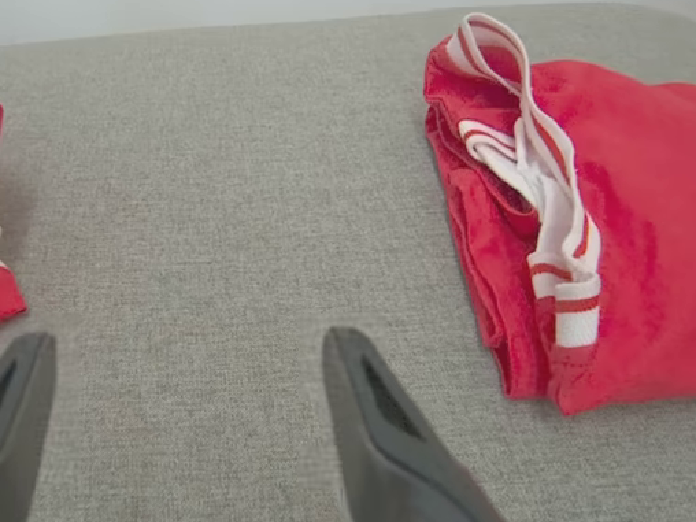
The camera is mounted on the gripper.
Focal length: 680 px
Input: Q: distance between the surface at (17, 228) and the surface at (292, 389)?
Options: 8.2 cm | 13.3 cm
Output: 13.3 cm
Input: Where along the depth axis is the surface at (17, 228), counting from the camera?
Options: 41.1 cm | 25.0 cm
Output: 25.0 cm
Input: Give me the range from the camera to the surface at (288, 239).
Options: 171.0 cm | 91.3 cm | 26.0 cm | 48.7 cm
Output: 26.0 cm
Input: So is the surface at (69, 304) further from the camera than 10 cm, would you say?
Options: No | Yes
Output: Yes
